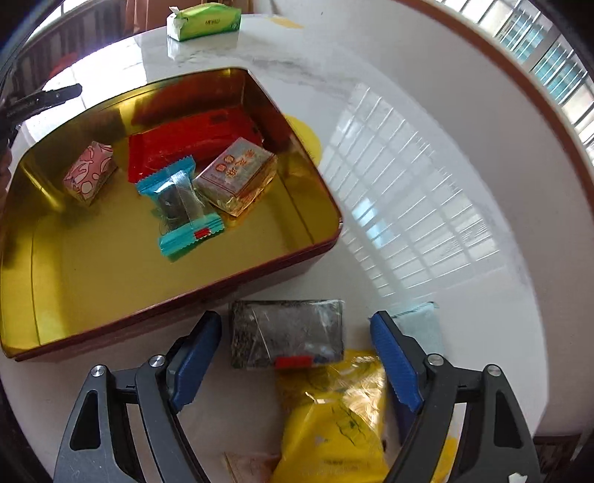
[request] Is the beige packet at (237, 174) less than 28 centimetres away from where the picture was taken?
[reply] yes
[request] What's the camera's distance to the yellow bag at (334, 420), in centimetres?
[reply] about 9.5 centimetres
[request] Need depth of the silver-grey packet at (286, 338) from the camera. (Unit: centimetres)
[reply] about 10.6 centimetres
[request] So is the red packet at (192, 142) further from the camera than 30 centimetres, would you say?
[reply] no
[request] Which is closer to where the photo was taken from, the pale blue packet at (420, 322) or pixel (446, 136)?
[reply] the pale blue packet at (420, 322)
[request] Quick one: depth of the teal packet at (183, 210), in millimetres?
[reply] about 125 millimetres
